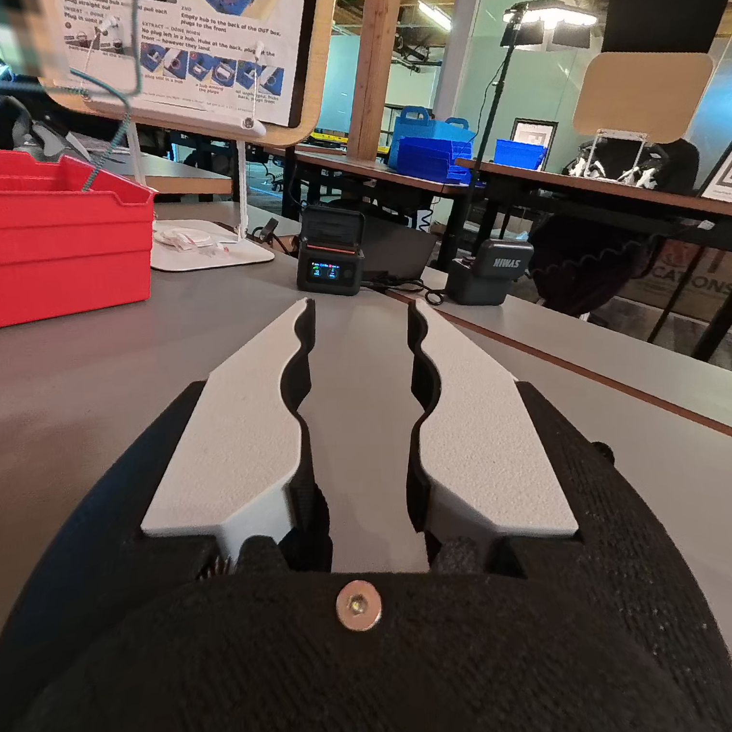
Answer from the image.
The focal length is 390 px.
Comparing the point at (111,316) with the point at (649,171), the object at greater depth is the point at (649,171).
The photo places the point at (247,124) at a depth of 0.440 m.
The straight-line distance between the point at (251,223) and the point at (247,124) is 0.274 m.
Going straight from the point at (111,316) to the point at (684,68) covers 1.616 m.
Relative to the camera, the point at (281,305) sits at a depth of 0.410 m.
Between the point at (276,7) and the point at (684,68), the one that lies farther from the camera is the point at (684,68).
The Euclidean distance from the point at (276,7) to the point at (649,171) measures 1.731 m.
